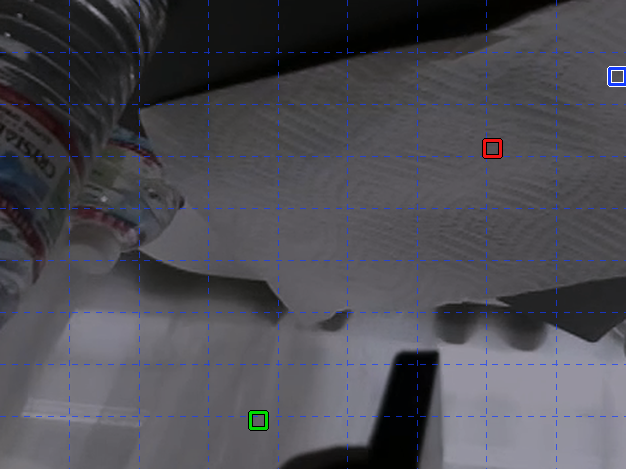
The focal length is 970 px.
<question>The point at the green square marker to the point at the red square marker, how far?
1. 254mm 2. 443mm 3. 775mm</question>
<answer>2.</answer>
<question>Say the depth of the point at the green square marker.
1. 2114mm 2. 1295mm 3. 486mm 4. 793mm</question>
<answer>4.</answer>
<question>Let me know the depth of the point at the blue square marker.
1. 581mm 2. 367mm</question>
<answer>2.</answer>
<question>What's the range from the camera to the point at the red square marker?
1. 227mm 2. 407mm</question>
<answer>2.</answer>
